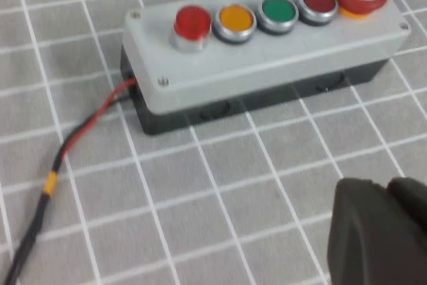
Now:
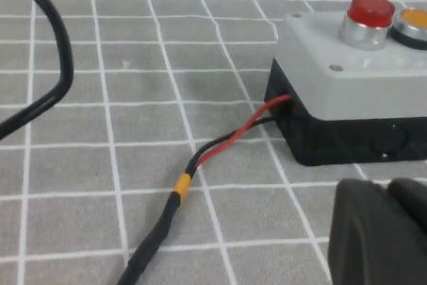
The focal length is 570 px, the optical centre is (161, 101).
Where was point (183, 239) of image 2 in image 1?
[54, 224]
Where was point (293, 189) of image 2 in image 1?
[140, 162]
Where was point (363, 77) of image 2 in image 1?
[183, 87]
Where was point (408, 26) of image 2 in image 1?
[225, 30]
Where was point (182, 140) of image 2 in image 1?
[50, 126]
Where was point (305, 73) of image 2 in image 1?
[142, 75]
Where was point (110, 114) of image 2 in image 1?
out of view
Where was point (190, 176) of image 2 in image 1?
[57, 171]
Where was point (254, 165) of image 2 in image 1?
[110, 143]
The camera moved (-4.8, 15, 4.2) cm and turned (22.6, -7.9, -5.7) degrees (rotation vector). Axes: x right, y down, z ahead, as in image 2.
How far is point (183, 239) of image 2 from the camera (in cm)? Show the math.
Same point in image 1: (54, 224)
Lens distortion: small
With the camera's turn undone = (54, 224) rotated by (-22.6, 7.9, 5.7) degrees = (97, 481)
Disparity in y = 481 − 239 = 242 px
Pixels from centre = 481 − 101 = 380 px
Depth = (focal length × move down − pixels from centre × move ahead) ÷ disparity = (570 × 15 − 380 × 4.2) ÷ 242 = (8550 − 1596) ÷ 242 = 6954 ÷ 242 = 28.7 cm
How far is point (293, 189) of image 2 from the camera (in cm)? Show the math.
Same point in image 1: (140, 162)
Lens distortion: small
With the camera's turn undone = (140, 162) rotated by (-22.6, 7.9, 5.7) degrees = (203, 415)
Disparity in y = 415 − 189 = 226 px
Pixels from centre = 415 − 101 = 314 px
Depth = (focal length × move down − pixels from centre × move ahead) ÷ disparity = (570 × 15 − 314 × 4.2) ÷ 226 = (8550 − 1318.8) ÷ 226 = 7231.2 ÷ 226 = 32.0 cm
